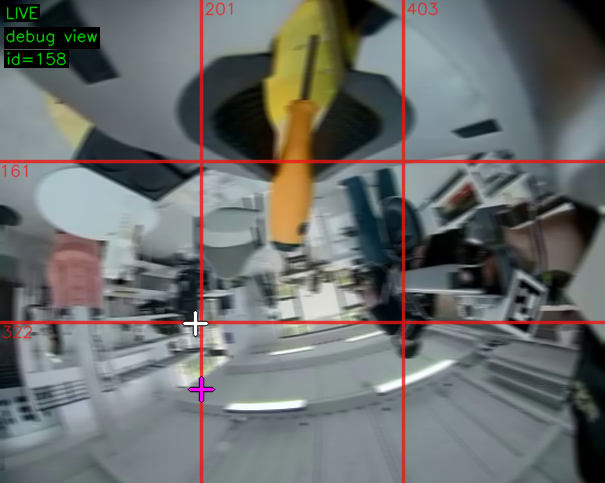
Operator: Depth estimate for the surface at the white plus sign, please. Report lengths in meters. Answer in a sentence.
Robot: The surface at the white plus sign lies at roughly 2.18 m from the camera.
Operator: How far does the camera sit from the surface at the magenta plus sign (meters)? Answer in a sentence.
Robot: Along the camera's viewing axis, the surface at the magenta plus sign is 2.54 m out.
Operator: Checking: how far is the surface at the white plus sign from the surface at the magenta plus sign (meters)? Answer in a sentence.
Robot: As the crow flies, the surface at the white plus sign to the surface at the magenta plus sign is 2.14 m.
